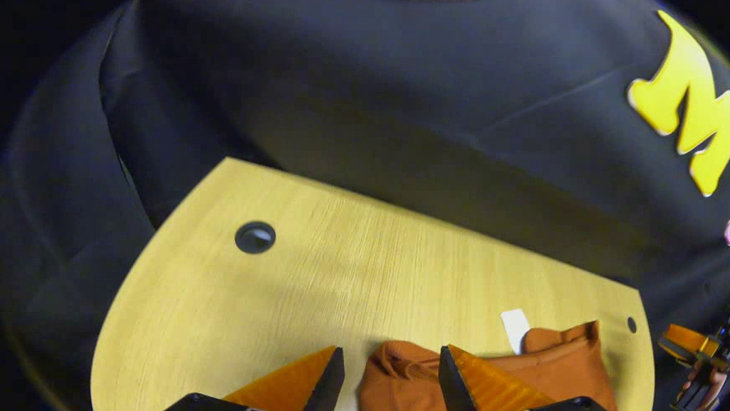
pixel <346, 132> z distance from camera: 35.0 centimeters.
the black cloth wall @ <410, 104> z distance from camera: 29.6 centimeters.
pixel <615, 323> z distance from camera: 34.1 centimeters.
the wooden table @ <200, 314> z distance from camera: 23.7 centimeters.
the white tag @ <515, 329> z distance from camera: 29.6 centimeters.
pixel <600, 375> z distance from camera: 22.4 centimeters.
